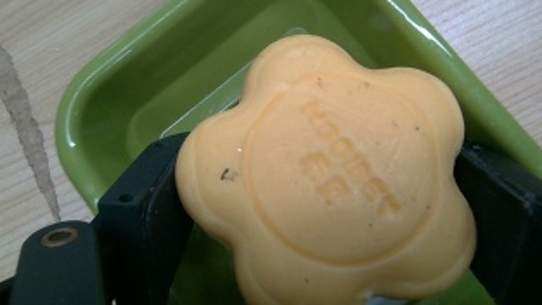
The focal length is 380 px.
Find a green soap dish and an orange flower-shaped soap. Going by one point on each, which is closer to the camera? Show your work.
Green soap dish: pixel (336, 2), depth ≈ 11.4 cm
Orange flower-shaped soap: pixel (316, 184), depth ≈ 6.7 cm
Compare the depths: 6.7 < 11.4
Closer to the camera: orange flower-shaped soap
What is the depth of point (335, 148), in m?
0.067
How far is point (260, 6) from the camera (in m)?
0.113
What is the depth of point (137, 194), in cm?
7.0
